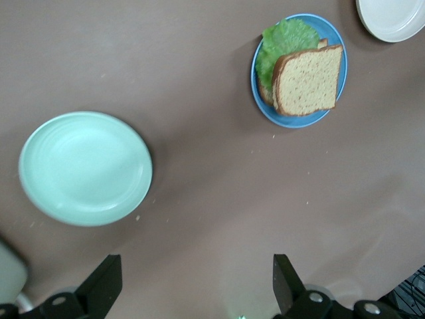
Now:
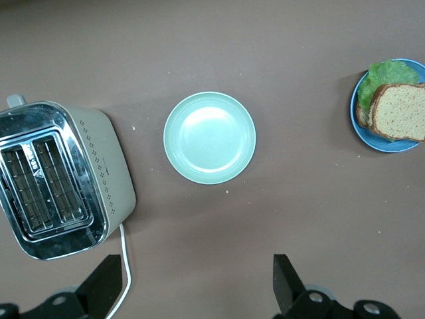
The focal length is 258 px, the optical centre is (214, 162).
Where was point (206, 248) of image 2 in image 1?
[136, 278]
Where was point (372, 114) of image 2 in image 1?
[276, 97]
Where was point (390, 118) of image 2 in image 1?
[297, 95]
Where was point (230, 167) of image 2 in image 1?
[131, 192]
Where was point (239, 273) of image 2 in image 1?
[179, 287]
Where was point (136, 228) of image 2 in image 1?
[43, 290]
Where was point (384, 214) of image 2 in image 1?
[308, 186]
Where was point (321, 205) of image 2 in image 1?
[245, 197]
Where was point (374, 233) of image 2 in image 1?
[302, 205]
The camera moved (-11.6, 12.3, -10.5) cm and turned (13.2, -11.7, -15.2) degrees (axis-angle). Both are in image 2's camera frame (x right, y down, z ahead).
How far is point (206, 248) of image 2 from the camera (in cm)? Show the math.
In image 1: (136, 278)
Lens distortion: small
With the camera's turn undone = (136, 278) rotated by (-13.2, 11.7, 15.2) degrees = (147, 328)
Shift in y = 328 - 248 = 80 px
Pixels from centre = 328 - 162 = 166 px
Depth = (focal length × move down - pixels from centre × move ahead) / shift = (258 × 12.3 - 166 × (-10.5)) / 80 = (3173.4 - (-1743)) / 80 = 4916.4 / 80 = 61.5 cm
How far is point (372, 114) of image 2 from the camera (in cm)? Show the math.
In image 1: (276, 97)
Lens distortion: small
With the camera's turn undone = (276, 97) rotated by (-13.2, 11.7, 15.2) degrees = (341, 181)
Shift in y = 181 - 114 = 67 px
Pixels from centre = 181 - 162 = 19 px
Depth = (focal length × move down - pixels from centre × move ahead) / shift = (258 × 12.3 - 19 × (-10.5)) / 67 = (3173.4 - (-199.5)) / 67 = 3372.9 / 67 = 50.3 cm
